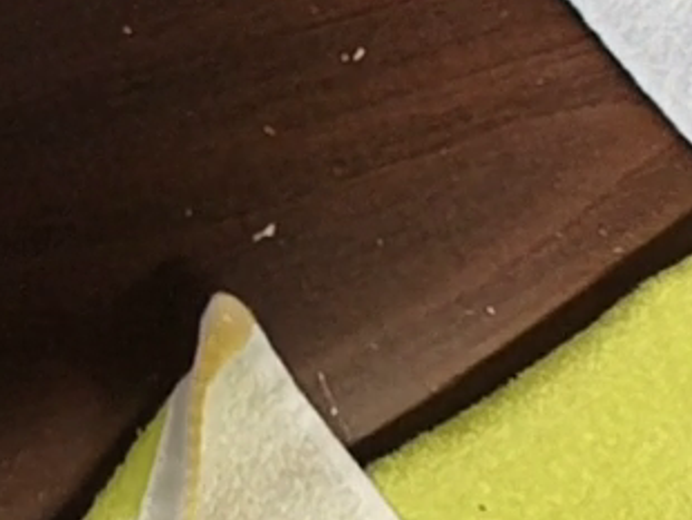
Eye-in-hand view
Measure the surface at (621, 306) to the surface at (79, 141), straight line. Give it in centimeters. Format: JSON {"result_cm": 14.0}
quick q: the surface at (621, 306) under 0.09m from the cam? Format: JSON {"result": false}
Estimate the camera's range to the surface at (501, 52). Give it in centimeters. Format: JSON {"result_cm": 18.5}
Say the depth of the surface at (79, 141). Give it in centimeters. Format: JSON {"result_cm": 15.7}
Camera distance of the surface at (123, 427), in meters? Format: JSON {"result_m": 0.161}
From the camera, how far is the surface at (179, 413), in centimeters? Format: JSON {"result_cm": 15.5}
